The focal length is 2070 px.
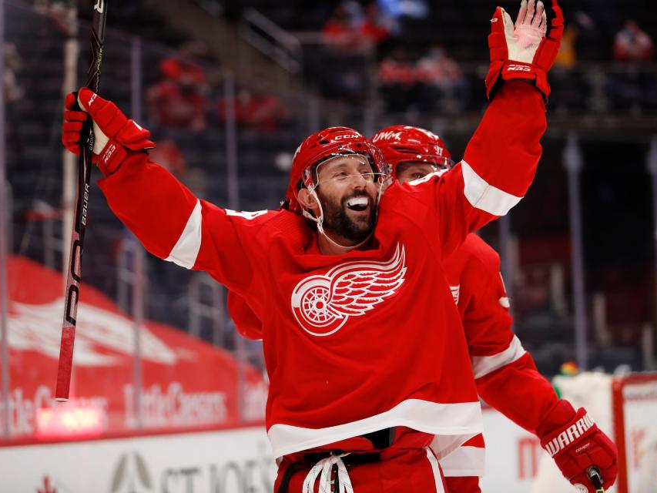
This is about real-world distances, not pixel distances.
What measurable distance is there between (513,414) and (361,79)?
10896mm

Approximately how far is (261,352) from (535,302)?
2634 mm

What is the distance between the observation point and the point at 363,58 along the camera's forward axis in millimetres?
16186

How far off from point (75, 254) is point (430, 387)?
3.09ft

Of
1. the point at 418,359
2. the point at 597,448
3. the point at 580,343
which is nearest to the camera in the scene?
the point at 418,359

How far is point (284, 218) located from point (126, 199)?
16.0 inches

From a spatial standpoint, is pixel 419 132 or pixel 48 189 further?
pixel 48 189

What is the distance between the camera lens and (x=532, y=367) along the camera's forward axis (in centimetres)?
548

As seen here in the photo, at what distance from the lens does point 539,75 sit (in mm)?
4076

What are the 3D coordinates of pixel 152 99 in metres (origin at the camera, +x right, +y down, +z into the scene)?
(-0.86, -0.71, 10.09)

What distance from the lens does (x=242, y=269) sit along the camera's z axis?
14.6ft

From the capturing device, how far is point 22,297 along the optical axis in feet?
26.0

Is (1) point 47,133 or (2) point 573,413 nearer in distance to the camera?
(2) point 573,413

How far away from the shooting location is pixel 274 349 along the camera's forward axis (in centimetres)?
427

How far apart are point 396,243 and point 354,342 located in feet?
0.78

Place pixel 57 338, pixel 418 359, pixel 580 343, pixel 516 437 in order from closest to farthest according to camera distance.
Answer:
pixel 418 359 → pixel 57 338 → pixel 516 437 → pixel 580 343

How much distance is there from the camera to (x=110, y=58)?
30.5ft

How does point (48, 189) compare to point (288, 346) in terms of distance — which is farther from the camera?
point (48, 189)

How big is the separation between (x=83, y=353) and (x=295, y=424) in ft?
15.7

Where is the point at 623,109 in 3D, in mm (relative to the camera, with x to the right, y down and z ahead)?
(2414, -1119, 16923)

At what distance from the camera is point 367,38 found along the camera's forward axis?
18.6 meters

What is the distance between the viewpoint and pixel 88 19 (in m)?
8.48

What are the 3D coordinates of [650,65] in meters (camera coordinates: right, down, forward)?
(2.63, -1.48, 16.91)
